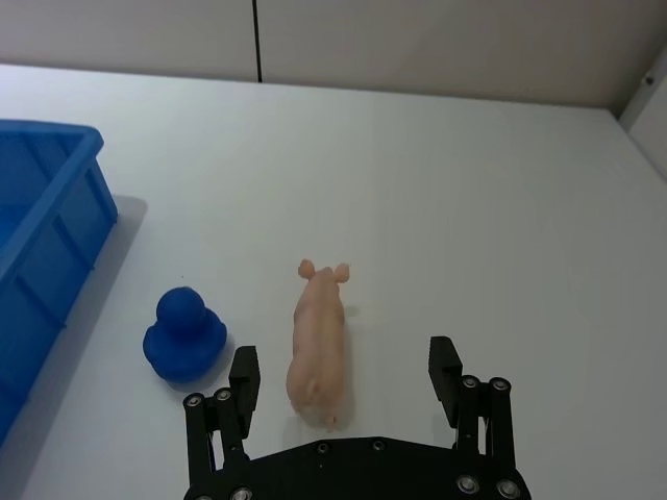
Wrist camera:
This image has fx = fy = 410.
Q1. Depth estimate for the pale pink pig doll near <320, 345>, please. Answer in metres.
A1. 0.227 m

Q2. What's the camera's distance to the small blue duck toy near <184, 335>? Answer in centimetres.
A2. 23.0 cm

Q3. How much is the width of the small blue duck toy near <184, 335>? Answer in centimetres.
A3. 4.3 cm

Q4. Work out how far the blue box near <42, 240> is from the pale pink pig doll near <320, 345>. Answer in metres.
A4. 0.169 m

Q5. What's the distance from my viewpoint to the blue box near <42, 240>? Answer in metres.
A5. 0.232 m

